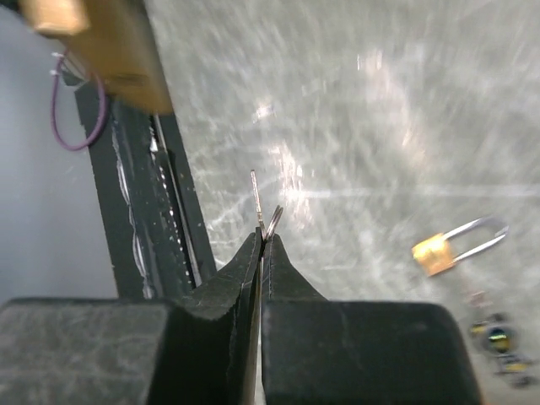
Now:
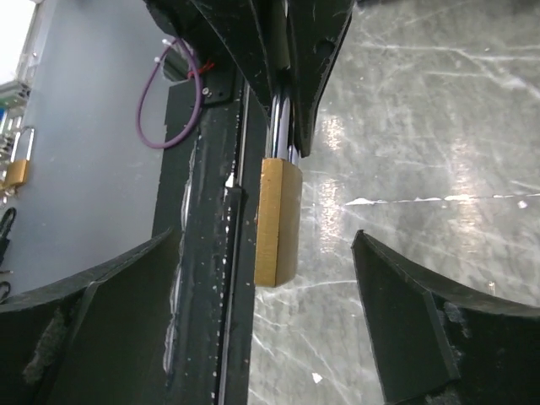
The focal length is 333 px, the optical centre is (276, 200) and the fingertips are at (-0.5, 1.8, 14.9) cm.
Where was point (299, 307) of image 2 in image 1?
[243, 218]
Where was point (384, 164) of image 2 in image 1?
[270, 77]
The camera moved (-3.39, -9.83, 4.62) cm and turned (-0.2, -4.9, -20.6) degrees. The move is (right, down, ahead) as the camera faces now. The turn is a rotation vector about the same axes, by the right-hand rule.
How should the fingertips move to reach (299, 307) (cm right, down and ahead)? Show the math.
In image 1: (243, 218)
Lens distortion: small
With the camera's turn undone = (243, 218) rotated by (0.2, 4.9, 20.6) degrees = (267, 209)
Disparity in y = 209 - 307 = -98 px
Pixels from centre = 209 - 200 = 9 px
Depth = (focal length * move down - pixels from centre * move ahead) / disparity = (333 * (-9.83) - 9 * 4.62) / (-98) = (-3273.39 - 41.58) / (-98) = -3314.97 / (-98) = 33.8 cm
Right of the camera = (x - centre x) * depth / focal length = (299 - 276) * 33.8 / 333 = 2.3 cm
Down from the camera = (y - centre y) * depth / focal length = (307 - 200) * 33.8 / 333 = 10.9 cm
Offset = (right, down, depth) - fingertips = (2.3, 10.9, 33.8) - (-0.5, 1.8, 14.9) = (2.8, 9.1, 18.9) cm
Would closing now pinch that exact spot? no
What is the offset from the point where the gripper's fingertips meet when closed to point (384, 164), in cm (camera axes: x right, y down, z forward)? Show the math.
In image 1: (270, 77)
Lens distortion: small
With the camera's turn undone = (270, 77) rotated by (0.2, 4.9, 20.6) degrees = (342, 86)
Disparity in y = 86 - 164 = -78 px
Pixels from centre = 86 - 200 = -114 px
Depth = (focal length * move down - pixels from centre * move ahead) / disparity = (333 * (-9.83) - (-114) * 4.62) / (-78) = (-3273.39 - (-526.68)) / (-78) = -2746.71 / (-78) = 35.2 cm
Right of the camera = (x - centre x) * depth / focal length = (384 - 276) * 35.2 / 333 = 11.4 cm
Down from the camera = (y - centre y) * depth / focal length = (164 - 200) * 35.2 / 333 = -3.8 cm
Offset = (right, down, depth) - fingertips = (11.4, -3.8, 35.2) - (-0.5, 1.8, 14.9) = (11.9, -5.6, 20.3) cm
Would closing now pinch that exact spot? no
